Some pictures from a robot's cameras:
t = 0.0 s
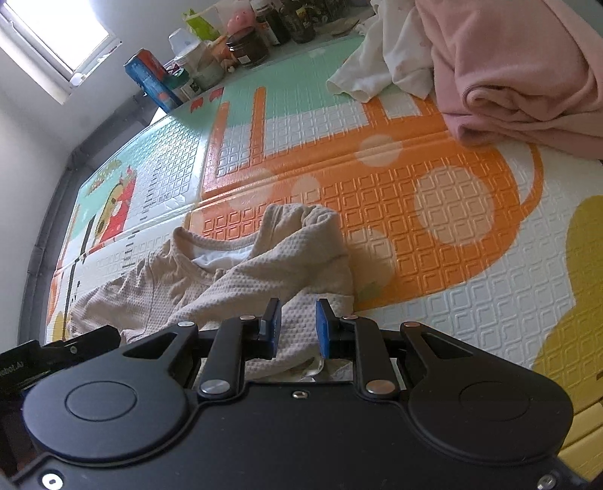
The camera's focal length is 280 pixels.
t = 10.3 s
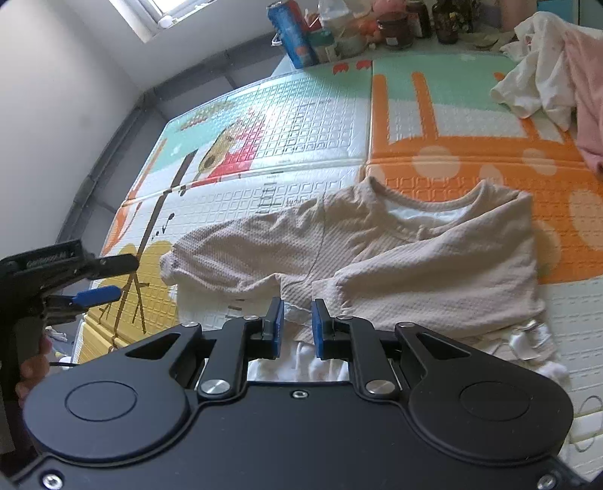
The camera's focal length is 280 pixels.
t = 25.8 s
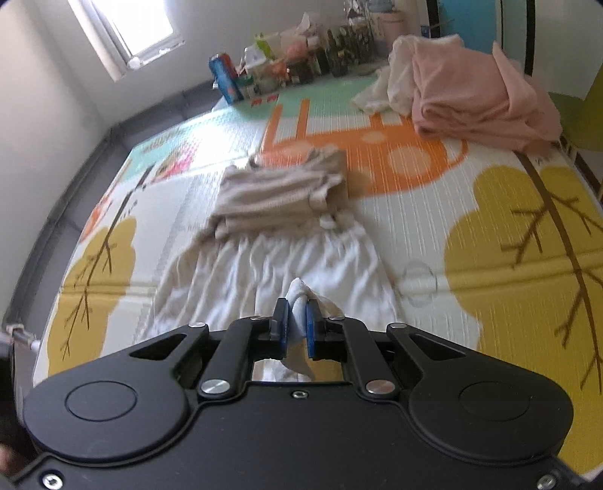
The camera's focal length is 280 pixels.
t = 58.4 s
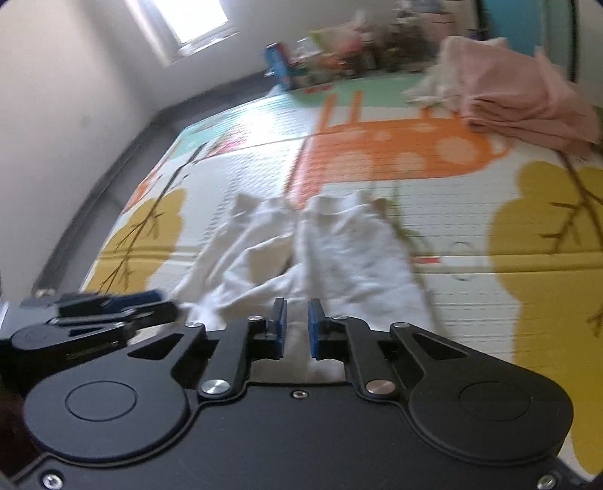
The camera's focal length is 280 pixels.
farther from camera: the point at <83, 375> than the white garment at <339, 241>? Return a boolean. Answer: false
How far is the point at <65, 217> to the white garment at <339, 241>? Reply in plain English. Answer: Straight-line distance, the point at <65, 217> to the white garment at <339, 241>: 1611 millimetres.
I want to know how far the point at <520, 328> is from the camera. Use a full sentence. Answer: Looking through the camera, the point at <520, 328> is about 208 millimetres away.
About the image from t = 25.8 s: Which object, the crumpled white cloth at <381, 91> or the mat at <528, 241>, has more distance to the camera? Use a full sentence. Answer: Comparing how far the crumpled white cloth at <381, 91> and the mat at <528, 241> are from the camera, the farther is the crumpled white cloth.
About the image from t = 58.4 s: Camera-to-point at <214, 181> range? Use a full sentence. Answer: The camera sees the point at <214, 181> at a depth of 561 millimetres.
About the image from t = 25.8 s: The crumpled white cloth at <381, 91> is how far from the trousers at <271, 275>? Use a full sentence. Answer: Measured in 3D, the distance from the trousers at <271, 275> to the crumpled white cloth at <381, 91> is 453 millimetres.
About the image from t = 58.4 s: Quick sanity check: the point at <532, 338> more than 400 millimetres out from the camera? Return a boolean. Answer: false
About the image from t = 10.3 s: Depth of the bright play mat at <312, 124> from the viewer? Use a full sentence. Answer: The range from the camera to the bright play mat at <312, 124> is 406 millimetres.
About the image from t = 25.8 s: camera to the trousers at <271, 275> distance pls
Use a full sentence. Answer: The trousers at <271, 275> have a depth from the camera of 331 millimetres.
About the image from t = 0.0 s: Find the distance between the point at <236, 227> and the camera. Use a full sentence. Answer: The point at <236, 227> sits 279 millimetres from the camera.
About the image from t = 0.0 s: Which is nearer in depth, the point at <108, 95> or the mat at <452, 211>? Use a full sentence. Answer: Weighing the point at <108, 95> against the mat at <452, 211> for camera distance, the nearer is the mat at <452, 211>.
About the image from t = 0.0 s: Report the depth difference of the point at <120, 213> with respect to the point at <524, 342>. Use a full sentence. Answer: From the viewpoint, the point at <120, 213> is farther than the point at <524, 342> by approximately 292 millimetres.
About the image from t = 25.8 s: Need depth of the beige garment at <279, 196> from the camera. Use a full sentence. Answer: The camera's distance to the beige garment at <279, 196> comes out to 376 millimetres.
